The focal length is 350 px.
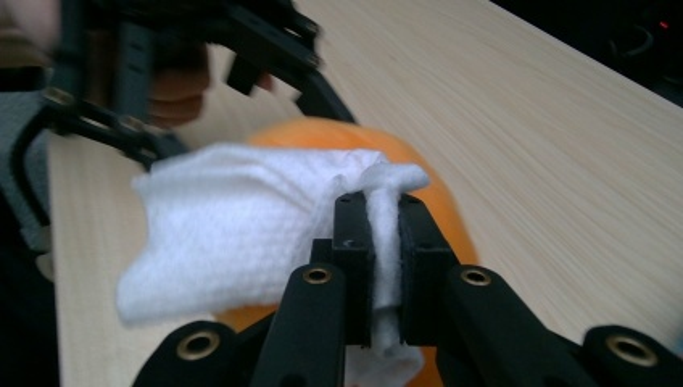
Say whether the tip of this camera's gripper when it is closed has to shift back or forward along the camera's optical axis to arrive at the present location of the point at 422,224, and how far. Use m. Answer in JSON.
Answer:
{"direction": "back", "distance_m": 0.030}

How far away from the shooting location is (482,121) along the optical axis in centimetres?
34.3

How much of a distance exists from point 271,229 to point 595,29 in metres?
1.662

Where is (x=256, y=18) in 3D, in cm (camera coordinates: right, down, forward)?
(-3.9, -8.3, 16.4)

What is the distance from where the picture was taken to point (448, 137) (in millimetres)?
323

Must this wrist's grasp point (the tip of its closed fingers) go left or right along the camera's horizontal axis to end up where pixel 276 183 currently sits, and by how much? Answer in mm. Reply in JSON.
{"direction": "left", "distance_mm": 27}

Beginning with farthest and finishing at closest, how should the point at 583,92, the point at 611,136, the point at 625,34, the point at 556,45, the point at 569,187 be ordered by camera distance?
the point at 625,34, the point at 556,45, the point at 583,92, the point at 611,136, the point at 569,187

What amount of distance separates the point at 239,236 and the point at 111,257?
178 millimetres

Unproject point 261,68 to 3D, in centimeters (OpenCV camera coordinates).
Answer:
(-4.0, -6.4, 17.8)

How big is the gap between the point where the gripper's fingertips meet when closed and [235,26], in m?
0.113

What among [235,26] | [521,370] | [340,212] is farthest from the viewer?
[235,26]

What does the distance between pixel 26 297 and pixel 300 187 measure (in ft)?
1.032

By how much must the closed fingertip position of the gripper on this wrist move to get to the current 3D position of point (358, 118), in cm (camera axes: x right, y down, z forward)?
(0.8, -8.0, 21.7)

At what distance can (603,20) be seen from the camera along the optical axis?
49.85 inches

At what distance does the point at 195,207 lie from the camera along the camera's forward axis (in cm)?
9.7

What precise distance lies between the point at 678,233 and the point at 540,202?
0.105 m

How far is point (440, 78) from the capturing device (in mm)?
389

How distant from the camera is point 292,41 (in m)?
0.172

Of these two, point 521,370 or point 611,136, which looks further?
point 611,136

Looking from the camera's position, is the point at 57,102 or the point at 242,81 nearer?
the point at 57,102

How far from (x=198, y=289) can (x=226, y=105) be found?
0.895ft

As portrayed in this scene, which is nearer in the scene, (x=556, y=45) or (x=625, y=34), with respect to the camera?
(x=556, y=45)

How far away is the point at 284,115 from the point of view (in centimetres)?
32.5

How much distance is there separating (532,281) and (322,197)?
0.647 feet

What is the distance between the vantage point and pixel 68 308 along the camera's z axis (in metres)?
0.198

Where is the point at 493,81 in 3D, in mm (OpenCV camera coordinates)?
(174, -128, 393)

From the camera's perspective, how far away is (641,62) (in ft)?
4.483
